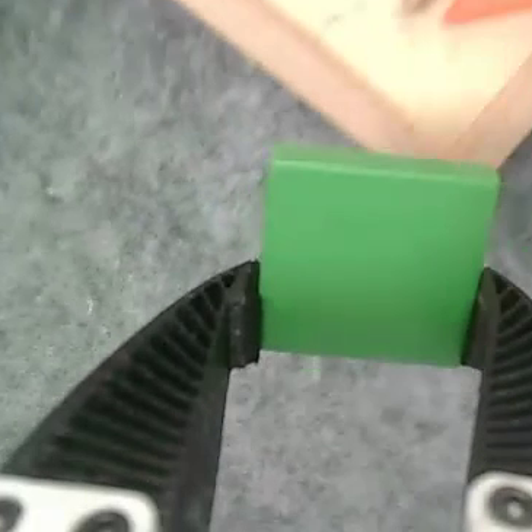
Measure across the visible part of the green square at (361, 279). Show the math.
Physical size ≈ 3.9 cm
Edge pixels: (354, 357), (373, 155)
Size in the image = sqrt((373 - 354)^2 + (357 - 155)^2) = 203 px
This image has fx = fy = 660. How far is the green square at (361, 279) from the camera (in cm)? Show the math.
Distance from the camera = focal length * physical size / size in the image = 660 * 3.9 / 203 = 12.7 cm
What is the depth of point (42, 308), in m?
0.173
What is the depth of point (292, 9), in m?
0.153
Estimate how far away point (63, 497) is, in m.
0.073
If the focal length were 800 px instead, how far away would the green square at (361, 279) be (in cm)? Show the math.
Distance from the camera = focal length * physical size / size in the image = 800 * 3.9 / 203 = 15.4 cm
